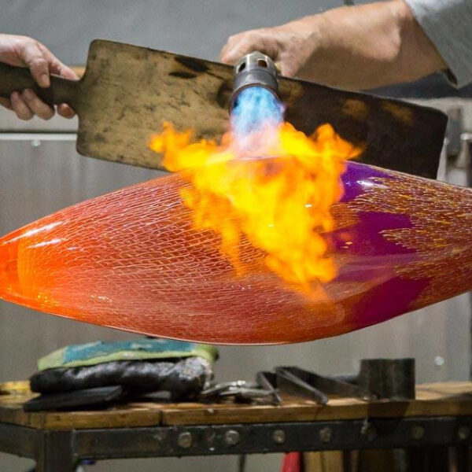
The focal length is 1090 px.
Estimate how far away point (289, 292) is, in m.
1.078
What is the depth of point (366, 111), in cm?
156.3
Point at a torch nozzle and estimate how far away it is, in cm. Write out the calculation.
Pixel: (254, 75)
Edges: (230, 99), (273, 62)
Size in pixels = √((273 − 230)² + (99 − 62)²) = 57 px
Physical size ≈ 6.0 cm
Distance = focal length × physical size / size in pixels = 1090 × 6.0 / 57 = 114.7 cm
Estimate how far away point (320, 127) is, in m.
1.524
